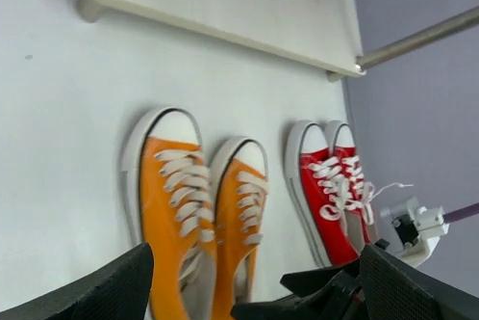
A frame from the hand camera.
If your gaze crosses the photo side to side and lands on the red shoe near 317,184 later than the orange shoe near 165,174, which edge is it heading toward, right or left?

Right

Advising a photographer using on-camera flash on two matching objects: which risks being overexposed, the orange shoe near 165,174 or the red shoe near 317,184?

The orange shoe

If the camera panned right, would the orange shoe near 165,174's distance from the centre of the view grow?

Yes

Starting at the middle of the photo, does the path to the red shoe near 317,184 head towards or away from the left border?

Away from

